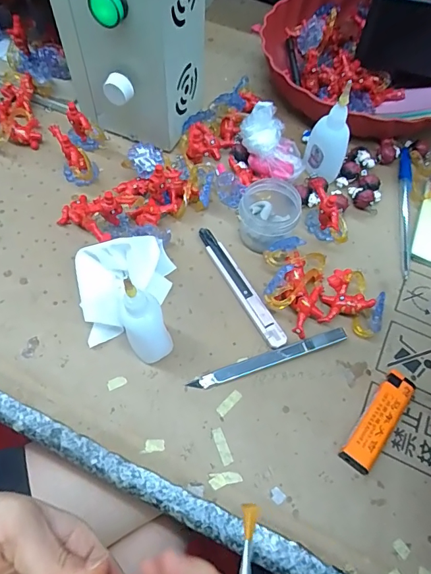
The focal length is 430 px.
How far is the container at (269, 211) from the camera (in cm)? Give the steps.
Edges: (263, 178), (263, 252)
Actual size across the line of sight ~ 6.7 cm
Apparent size = 252 - 178 = 74 px
Depth = focal length * actual size / apparent size = 430 * 6.7 / 74 = 38.9 cm
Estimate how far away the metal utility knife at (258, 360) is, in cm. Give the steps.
Edges: (186, 386), (345, 331)
Actual size across the line of sight ~ 13.4 cm
Apparent size = sqrt((345 - 186)**2 + (386 - 331)**2) = 168 px
Depth = focal length * actual size / apparent size = 430 * 13.4 / 168 = 34.3 cm
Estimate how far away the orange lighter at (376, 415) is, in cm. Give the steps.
Edges: (405, 377), (352, 466)
Actual size across the line of sight ~ 7.8 cm
Apparent size = sqrt((405 - 352)**2 + (466 - 377)**2) = 104 px
Depth = focal length * actual size / apparent size = 430 * 7.8 / 104 = 32.2 cm
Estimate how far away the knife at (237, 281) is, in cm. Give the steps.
Edges: (200, 228), (282, 346)
Actual size across the line of sight ~ 12.6 cm
Apparent size = sqrt((282 - 200)**2 + (346 - 228)**2) = 144 px
Depth = focal length * actual size / apparent size = 430 * 12.6 / 144 = 37.6 cm
